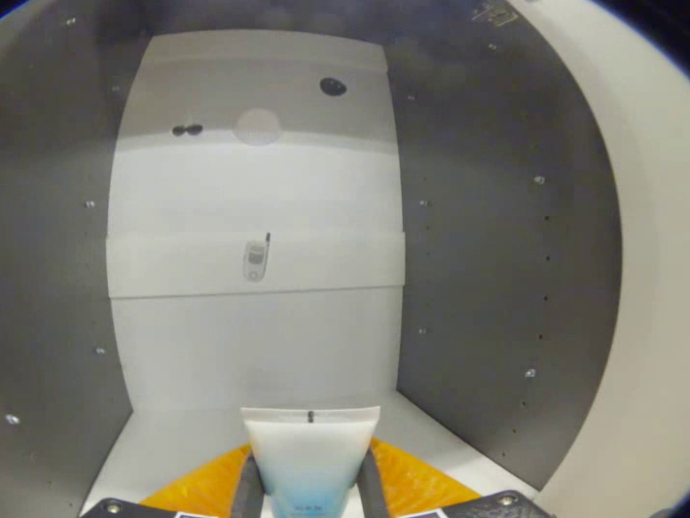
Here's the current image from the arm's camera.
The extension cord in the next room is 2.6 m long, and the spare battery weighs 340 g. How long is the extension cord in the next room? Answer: The extension cord is 2.6 m long.
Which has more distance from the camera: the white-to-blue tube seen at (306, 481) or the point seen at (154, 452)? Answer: the point seen at (154, 452)
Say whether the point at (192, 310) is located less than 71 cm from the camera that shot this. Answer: yep
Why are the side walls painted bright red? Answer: They aren't red; they're dark grey.
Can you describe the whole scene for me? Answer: A wide-angle view looks into an enclosure with dark grey sides dotted with small fasteners and a whitish back panel bearing a phone-like picture and a few dark spots. At the bottom, a tube that fades from white to blue sits between the gripper's fingers, with orange patches on either side.
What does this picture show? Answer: A gripper holds a white-and-blue tube in front of a box-like space with dark side walls and a pale back panel.
